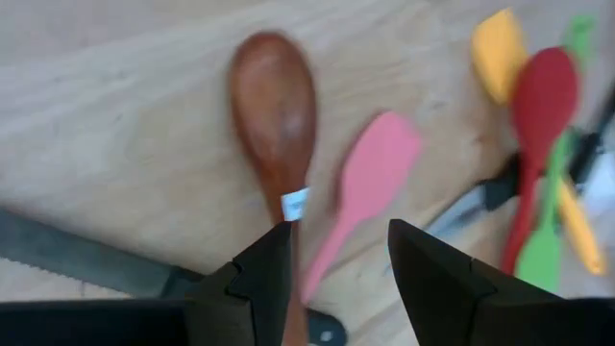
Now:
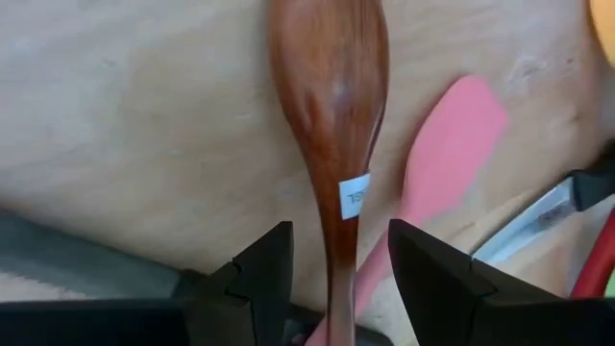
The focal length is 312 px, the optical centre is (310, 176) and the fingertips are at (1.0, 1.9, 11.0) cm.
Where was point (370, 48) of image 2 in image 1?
[301, 101]
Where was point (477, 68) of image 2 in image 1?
[393, 106]
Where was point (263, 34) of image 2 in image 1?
[227, 94]
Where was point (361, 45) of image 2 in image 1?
[293, 99]
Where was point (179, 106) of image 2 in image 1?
[166, 145]
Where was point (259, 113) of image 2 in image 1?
[224, 147]
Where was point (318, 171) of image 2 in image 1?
[268, 187]
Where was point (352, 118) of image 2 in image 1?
[292, 149]
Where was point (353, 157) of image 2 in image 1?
[291, 174]
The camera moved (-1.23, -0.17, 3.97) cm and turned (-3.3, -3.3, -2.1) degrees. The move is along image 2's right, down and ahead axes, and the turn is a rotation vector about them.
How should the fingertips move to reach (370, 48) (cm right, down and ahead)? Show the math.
Match in image 1: (301, 101)
Lens distortion: small
With the camera's turn undone = (301, 101) rotated by (3.3, 3.3, 2.1) degrees = (322, 82)
Parallax in x = 322 - 370 = -48 px
Pixels from centre = 322 - 310 = 12 px
Depth = (focal length * move right - pixels from centre * move ahead) / parallax = (312 * (-1.23) - 12 * 3.97) / (-48) = (-383.76 - 47.64) / (-48) = -431.4 / (-48) = 9.0 cm
Right of the camera = (x - centre x) * depth / focal length = (370 - 310) * 9.0 / 312 = 1.7 cm
Down from the camera = (y - centre y) * depth / focal length = (48 - 176) * 9.0 / 312 = -3.7 cm
From the fingertips = (right, down, depth) - fingertips = (1.7, -3.7, 9.0) - (1.0, 1.9, 11.0) = (0.7, -5.6, -2.0) cm
Would closing now pinch that exact spot? no
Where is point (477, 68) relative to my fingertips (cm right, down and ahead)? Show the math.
Match in image 1: (393, 106)
Lens distortion: small
With the camera's turn undone = (393, 106) rotated by (3.3, 3.3, 2.1) degrees = (417, 89)
Parallax in x = 417 - 477 = -60 px
Pixels from centre = 417 - 310 = 107 px
Depth = (focal length * move right - pixels from centre * move ahead) / parallax = (312 * (-1.23) - 107 * 3.97) / (-60) = (-383.76 - 424.79) / (-60) = -808.55 / (-60) = 13.5 cm
Right of the camera = (x - centre x) * depth / focal length = (477 - 310) * 13.5 / 312 = 7.2 cm
Down from the camera = (y - centre y) * depth / focal length = (68 - 176) * 13.5 / 312 = -4.7 cm
From the fingertips = (right, down, depth) - fingertips = (7.2, -4.7, 13.5) - (1.0, 1.9, 11.0) = (6.2, -6.6, 2.5) cm
Would closing now pinch that exact spot? no
